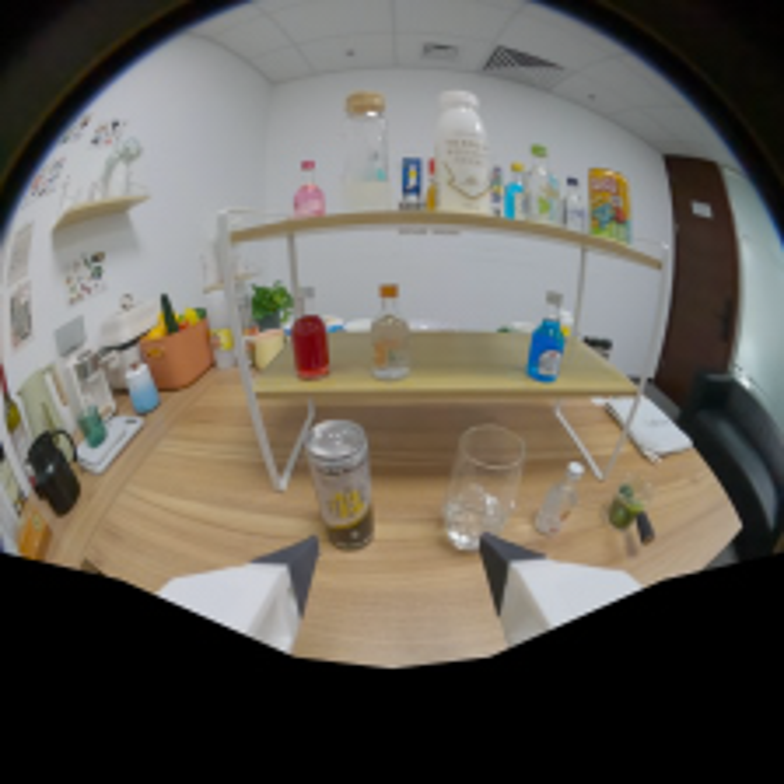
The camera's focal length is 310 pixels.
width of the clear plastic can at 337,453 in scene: 4.7 cm
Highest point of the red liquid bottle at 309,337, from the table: 25.1 cm
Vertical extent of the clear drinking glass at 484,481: 13.3 cm
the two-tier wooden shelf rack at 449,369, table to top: 32.2 cm
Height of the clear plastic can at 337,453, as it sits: 14.6 cm
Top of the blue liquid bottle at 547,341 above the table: 25.2 cm
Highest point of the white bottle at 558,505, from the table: 9.9 cm
